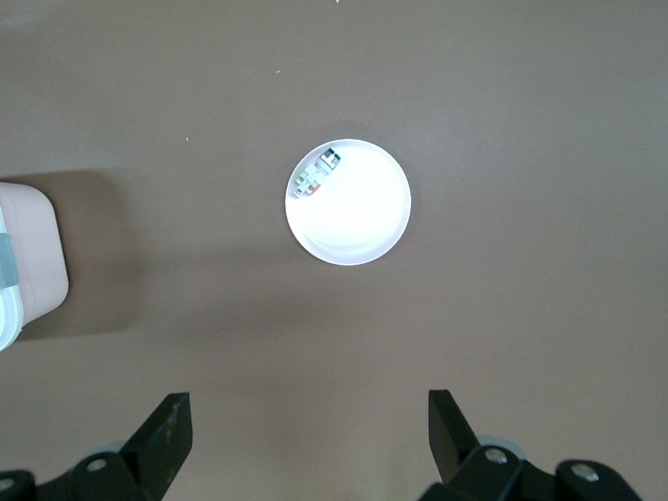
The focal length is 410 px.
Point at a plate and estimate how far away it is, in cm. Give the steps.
Location: (353, 218)
Endpoints: (285, 201), (410, 201)
Size in the image = 410 - 285 = 125 px
True size ≈ 18.4 cm
Depth = focal length * true size / size in the image = 410 * 18.4 / 125 = 60.4 cm
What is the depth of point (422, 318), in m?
0.633
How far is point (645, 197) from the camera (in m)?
0.599
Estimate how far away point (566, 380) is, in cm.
64.5
